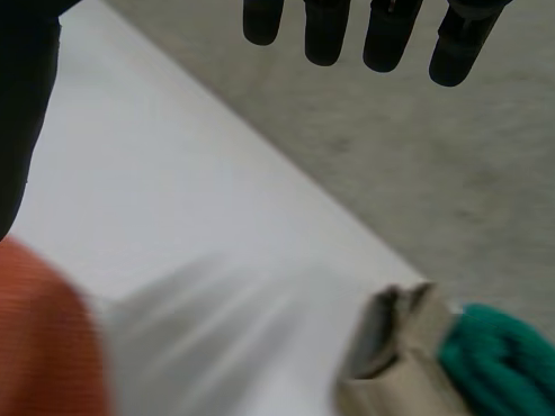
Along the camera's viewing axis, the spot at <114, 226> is 31 centimeters out.
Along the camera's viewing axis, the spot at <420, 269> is 69 centimeters out.
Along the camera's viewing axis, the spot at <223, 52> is 74 centimeters out.
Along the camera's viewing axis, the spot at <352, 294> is 47 centimeters out.
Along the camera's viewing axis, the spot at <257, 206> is 49 centimeters out.
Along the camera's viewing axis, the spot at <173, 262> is 32 centimeters out.
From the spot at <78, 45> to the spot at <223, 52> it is 26 centimeters.
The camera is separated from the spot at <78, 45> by 55 centimeters.
